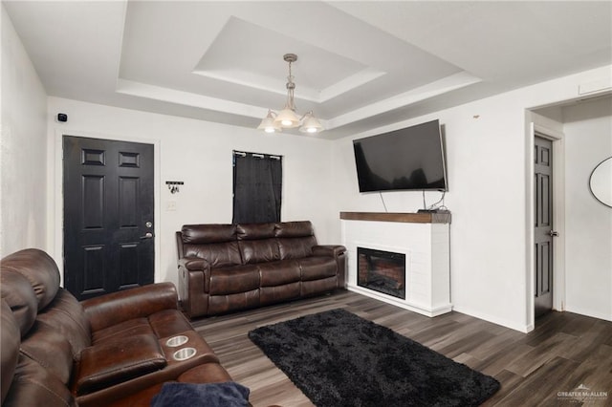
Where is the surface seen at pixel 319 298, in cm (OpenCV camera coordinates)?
(18, 126, 409)

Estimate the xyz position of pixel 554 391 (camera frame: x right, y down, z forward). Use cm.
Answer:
(166, 125, 206)

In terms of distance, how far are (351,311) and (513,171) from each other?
2.27m

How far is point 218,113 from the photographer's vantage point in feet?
12.8

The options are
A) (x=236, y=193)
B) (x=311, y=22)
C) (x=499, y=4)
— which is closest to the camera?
(x=499, y=4)

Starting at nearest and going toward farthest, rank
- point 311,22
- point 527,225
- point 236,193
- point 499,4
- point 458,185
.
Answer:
point 499,4, point 311,22, point 527,225, point 458,185, point 236,193

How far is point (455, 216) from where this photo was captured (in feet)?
12.0

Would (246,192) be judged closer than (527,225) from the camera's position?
No

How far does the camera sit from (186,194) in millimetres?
4117

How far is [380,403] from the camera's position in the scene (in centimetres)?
192

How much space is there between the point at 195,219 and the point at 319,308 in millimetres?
2023

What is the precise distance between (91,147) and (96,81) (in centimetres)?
94

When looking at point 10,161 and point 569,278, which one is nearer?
point 10,161

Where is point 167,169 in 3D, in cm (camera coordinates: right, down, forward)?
(-178, -44, 398)

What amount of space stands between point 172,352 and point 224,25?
2145 millimetres

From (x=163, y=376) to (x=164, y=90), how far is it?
3.06 meters

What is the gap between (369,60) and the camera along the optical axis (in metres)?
2.81

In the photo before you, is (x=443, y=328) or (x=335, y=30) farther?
(x=443, y=328)

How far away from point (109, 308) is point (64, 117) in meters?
2.39

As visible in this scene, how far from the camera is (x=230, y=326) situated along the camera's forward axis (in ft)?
10.4

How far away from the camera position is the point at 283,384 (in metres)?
2.14

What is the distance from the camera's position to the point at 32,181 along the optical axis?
264 centimetres

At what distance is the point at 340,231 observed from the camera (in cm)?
489
